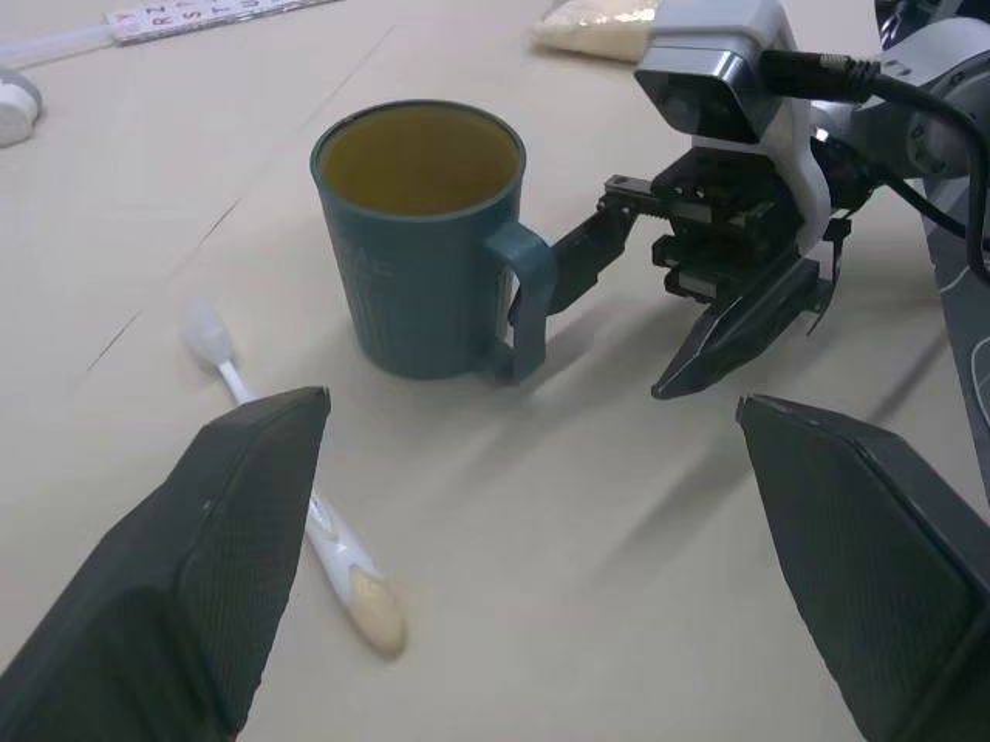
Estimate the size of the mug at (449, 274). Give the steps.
Actual span ≈ 11.5 cm
Edge pixels: (402, 102), (475, 369)
Apparent span = √((475 − 402)² + (369 − 102)²) = 277 px
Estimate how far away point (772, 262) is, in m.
0.229
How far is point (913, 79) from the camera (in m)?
0.253
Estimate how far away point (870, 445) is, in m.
0.073
